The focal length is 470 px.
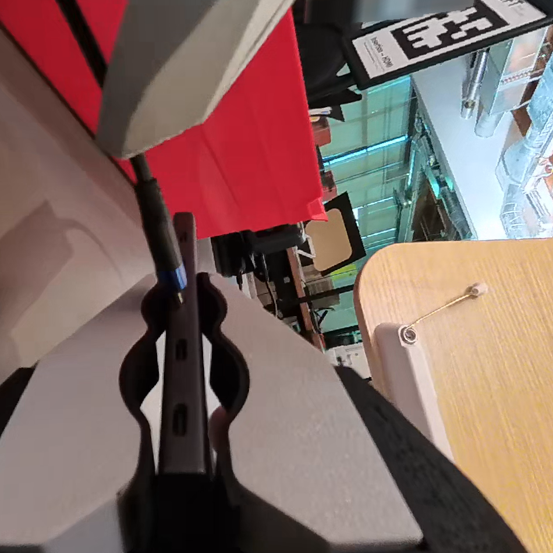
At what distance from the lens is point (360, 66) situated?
0.942 m

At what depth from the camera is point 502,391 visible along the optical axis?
351mm

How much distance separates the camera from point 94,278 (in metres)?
0.191

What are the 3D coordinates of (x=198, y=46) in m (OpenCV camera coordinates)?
(-0.013, -0.034, 0.073)

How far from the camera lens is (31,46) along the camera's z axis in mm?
179

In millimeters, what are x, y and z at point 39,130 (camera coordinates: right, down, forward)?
(-96, -57, 179)

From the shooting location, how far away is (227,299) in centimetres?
11.7

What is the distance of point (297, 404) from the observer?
0.086 m

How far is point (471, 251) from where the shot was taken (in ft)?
1.306

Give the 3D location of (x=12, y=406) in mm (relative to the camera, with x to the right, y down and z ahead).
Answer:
(-48, 24, 75)

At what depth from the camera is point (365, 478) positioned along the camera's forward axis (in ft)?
0.239

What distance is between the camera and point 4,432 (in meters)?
0.070
